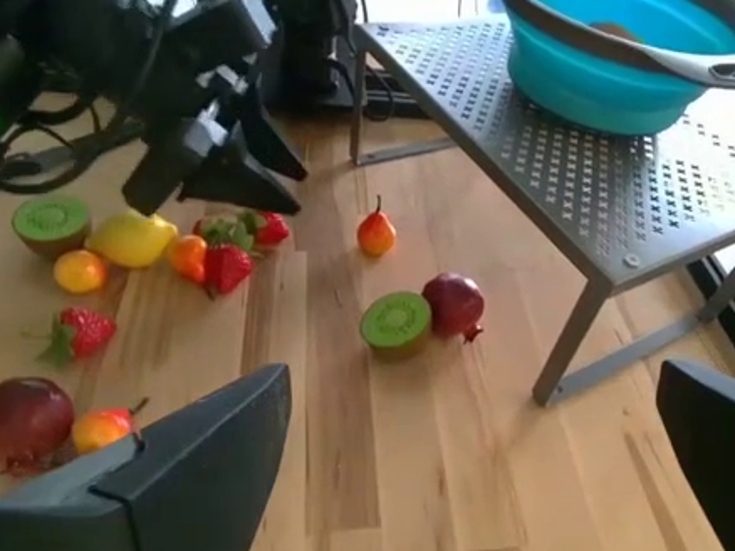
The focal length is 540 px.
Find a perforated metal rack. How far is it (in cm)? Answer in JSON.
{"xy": [645, 202], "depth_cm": 34.8}
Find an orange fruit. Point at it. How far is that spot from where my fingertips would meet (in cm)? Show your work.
Where the fingertips would meet: pixel (486, 378), depth ≈ 10.9 cm
Orange fruit: pixel (78, 267), depth ≈ 37.2 cm
Ahead = object depth - fingertip depth = 37.2 - 10.9 = 26.3 cm
Right of the fingertips ≈ -25.7 cm
Down from the fingertips ≈ -3.1 cm
Straight-line distance = √(ahead² + right² + down²) = √(26.3² + (-25.7)² + (-3.1)²) = 36.9 cm
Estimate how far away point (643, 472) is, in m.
0.37
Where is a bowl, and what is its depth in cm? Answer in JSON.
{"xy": [615, 74], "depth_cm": 33.3}
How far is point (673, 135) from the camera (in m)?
0.41
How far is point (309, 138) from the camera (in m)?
0.56
